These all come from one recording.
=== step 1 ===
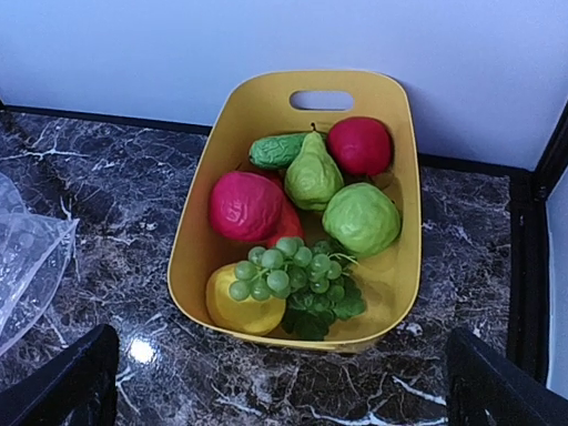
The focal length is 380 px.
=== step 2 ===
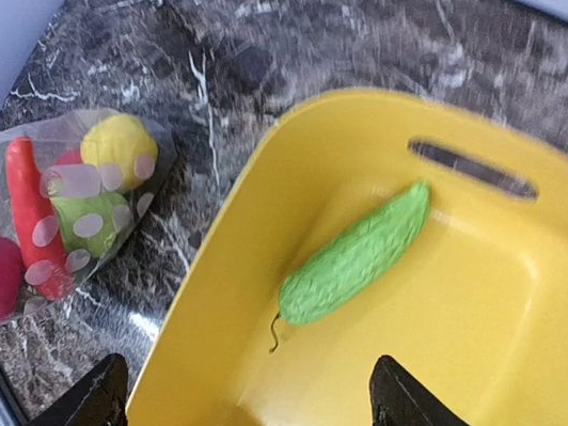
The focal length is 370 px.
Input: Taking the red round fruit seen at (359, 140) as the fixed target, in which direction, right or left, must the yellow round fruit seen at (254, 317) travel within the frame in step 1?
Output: right
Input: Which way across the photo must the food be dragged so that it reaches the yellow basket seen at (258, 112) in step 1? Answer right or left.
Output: left
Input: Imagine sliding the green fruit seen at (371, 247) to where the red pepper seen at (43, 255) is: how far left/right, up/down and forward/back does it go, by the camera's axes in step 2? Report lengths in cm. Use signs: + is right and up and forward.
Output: -24.7, -1.8, +4.5
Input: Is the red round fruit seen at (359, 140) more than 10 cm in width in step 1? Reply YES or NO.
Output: NO
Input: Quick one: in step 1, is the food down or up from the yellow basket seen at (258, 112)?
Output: down
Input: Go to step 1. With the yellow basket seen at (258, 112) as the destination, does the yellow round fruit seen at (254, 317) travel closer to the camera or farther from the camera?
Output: farther
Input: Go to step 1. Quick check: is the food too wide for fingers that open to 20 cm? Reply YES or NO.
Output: NO
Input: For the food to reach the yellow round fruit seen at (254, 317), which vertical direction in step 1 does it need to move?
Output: down
